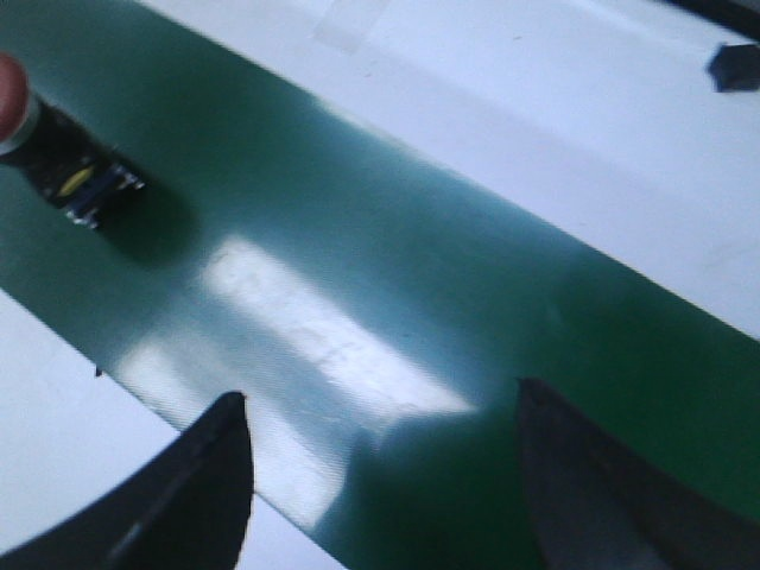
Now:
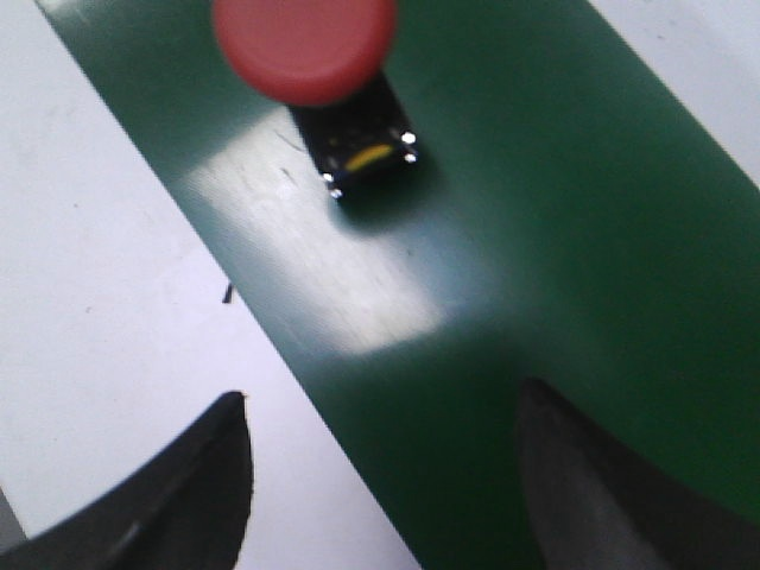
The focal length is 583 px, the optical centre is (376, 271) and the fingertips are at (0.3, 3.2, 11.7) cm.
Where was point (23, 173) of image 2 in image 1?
out of view
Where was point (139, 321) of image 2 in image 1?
[31, 416]
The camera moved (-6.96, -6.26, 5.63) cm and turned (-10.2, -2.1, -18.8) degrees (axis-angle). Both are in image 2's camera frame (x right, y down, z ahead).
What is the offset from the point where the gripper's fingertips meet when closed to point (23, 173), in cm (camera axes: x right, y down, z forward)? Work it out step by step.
Same point in image 1: out of view, so can't triangulate
Depth by eye ≈ 27.8 cm
Right of the camera ≈ -16.6 cm
Down from the camera ≈ -4.6 cm
From the fingertips = (right, down, depth) - fingertips = (-16.6, -4.6, 27.8) - (0.3, 3.2, 11.7) = (-16.9, -7.8, 16.1) cm
Between the fingers? no
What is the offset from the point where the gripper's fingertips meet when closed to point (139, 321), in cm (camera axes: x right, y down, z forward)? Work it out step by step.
Same point in image 1: (31, 416)
Lens distortion: small
With the camera's turn undone = (31, 416) rotated by (10.2, 2.1, 18.8) degrees = (52, 199)
Shift in y = 199 - 321 = -122 px
Pixels from centre = 199 - 271 = -72 px
Depth = (focal length · move down - pixels from centre · move ahead) / shift = (583 · (-6.26) - (-72) · 5.63) / (-122) = (-3649.58 - (-405.36)) / (-122) = -3244.22 / (-122) = 26.6 cm
Right of the camera = (x - centre x) · depth / focal length = (139 - 376) · 26.6 / 583 = -10.8 cm
Down from the camera = (y - centre y) · depth / focal length = (321 - 271) · 26.6 / 583 = 2.3 cm
From the fingertips = (right, down, depth) - fingertips = (-10.8, 2.3, 26.6) - (0.3, 3.2, 11.7) = (-11.1, -0.9, 14.9) cm
Between the fingers? no
